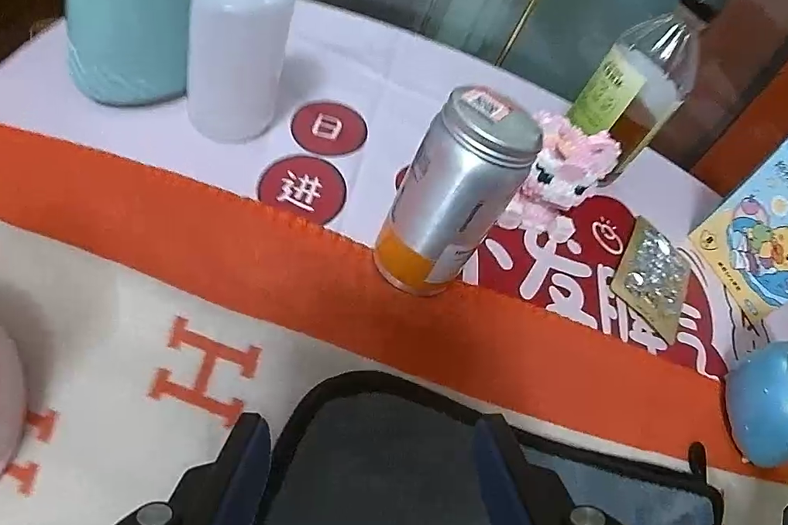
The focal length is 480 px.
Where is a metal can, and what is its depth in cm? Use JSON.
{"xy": [477, 152], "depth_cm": 19.2}
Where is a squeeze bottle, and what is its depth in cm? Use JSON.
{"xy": [241, 6], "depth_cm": 21.5}
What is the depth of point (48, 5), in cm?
95.5
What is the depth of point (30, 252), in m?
0.219
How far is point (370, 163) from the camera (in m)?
0.320
